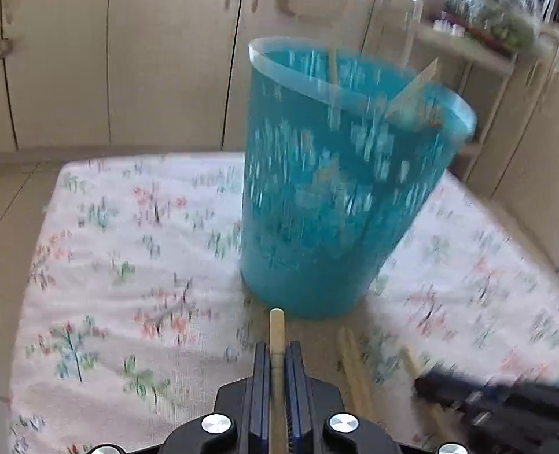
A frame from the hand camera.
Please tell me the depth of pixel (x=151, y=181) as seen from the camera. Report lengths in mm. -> 329 millimetres, roughly.
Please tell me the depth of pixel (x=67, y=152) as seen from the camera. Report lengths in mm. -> 1037 millimetres, roughly.
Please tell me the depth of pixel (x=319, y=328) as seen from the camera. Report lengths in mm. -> 239 millimetres, roughly.
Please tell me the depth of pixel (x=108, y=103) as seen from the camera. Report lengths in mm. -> 958 millimetres, roughly.
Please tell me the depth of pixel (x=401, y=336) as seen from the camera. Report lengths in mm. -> 244 millimetres, roughly.
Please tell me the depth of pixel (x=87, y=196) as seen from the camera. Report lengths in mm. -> 294 millimetres, roughly.
